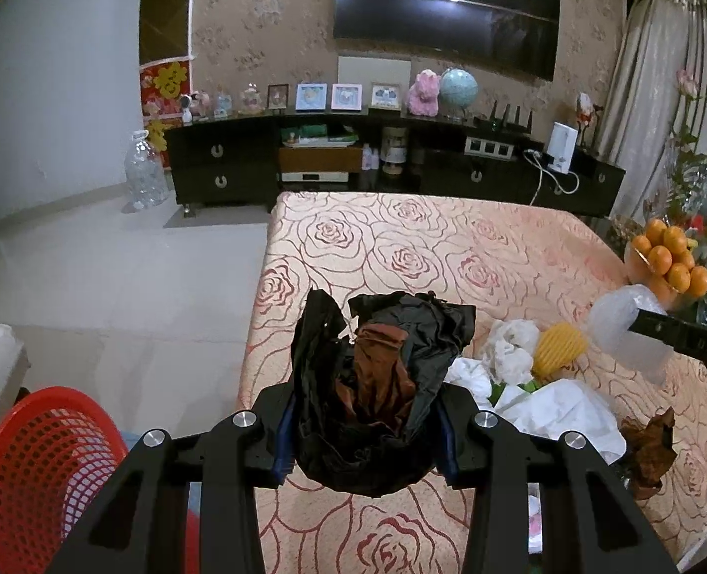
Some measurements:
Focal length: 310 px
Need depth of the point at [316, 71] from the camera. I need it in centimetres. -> 129.1 centimetres.
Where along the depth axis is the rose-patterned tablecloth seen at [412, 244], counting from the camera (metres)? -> 0.426 metres.
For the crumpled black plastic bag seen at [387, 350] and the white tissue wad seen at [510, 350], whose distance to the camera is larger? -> The white tissue wad.
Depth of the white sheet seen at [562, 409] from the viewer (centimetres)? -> 18.9 centimetres.
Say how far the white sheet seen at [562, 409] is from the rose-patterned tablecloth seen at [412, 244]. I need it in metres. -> 0.296 metres.
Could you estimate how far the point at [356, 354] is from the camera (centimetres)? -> 9.4 centimetres.
